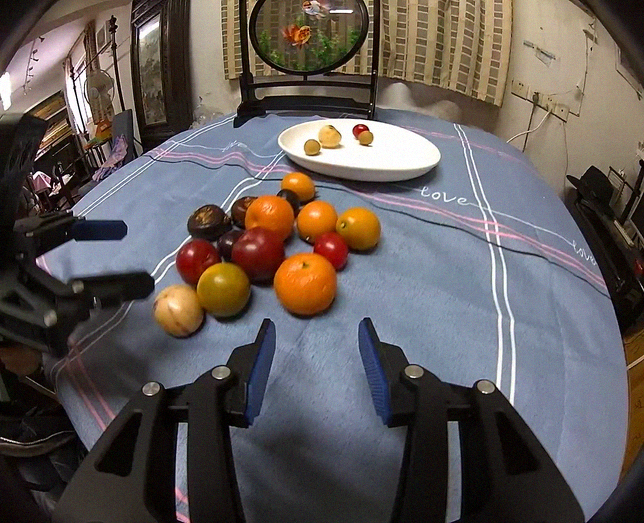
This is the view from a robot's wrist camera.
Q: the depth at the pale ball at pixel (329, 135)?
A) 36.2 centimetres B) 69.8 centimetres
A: A
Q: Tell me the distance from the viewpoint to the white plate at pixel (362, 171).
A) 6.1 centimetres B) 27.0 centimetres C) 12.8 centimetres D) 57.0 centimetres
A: B
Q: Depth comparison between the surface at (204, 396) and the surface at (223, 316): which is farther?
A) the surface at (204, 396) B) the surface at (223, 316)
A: B
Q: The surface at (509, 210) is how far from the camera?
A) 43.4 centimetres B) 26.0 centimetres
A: B
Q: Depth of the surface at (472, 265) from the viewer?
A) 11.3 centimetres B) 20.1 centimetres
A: B
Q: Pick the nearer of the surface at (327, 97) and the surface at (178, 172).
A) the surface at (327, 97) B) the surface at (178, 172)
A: B
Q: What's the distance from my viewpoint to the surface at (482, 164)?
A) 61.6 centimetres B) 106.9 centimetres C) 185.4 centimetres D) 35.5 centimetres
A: D
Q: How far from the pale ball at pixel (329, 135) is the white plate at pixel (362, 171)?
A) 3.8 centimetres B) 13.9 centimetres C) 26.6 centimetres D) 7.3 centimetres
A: B
